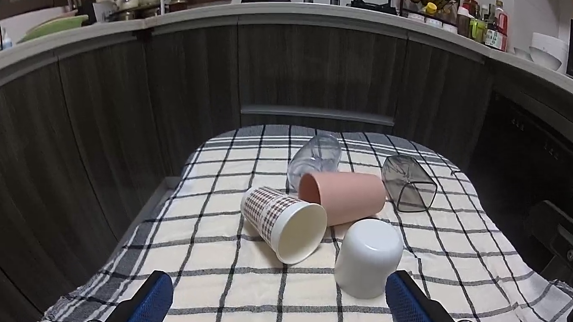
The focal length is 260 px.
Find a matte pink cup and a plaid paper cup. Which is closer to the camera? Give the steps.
Matte pink cup: pixel (343, 198), depth ~ 30.5 cm
Plaid paper cup: pixel (282, 223), depth ~ 25.5 cm
Depths: 25.5 < 30.5
Closer: plaid paper cup
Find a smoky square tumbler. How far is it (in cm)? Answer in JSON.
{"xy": [408, 185], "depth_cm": 34.9}
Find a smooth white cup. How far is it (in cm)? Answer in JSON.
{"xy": [368, 258], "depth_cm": 22.4}
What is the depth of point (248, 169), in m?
0.451
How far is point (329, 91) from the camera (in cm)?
84.8
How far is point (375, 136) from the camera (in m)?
0.590
